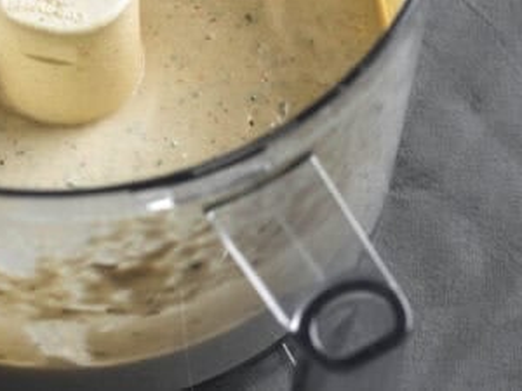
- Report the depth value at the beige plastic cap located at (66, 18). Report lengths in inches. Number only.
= 29.6
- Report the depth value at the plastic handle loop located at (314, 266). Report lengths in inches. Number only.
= 25.6
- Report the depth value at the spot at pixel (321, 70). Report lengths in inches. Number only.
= 31.9
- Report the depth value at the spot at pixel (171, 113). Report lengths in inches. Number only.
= 31.2
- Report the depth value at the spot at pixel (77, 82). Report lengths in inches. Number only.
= 30.4
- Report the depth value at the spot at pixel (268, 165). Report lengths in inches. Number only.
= 25.3
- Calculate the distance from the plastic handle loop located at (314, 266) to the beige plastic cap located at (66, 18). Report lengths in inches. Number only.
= 5.6
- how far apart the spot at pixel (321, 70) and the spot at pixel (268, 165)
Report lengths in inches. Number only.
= 6.7
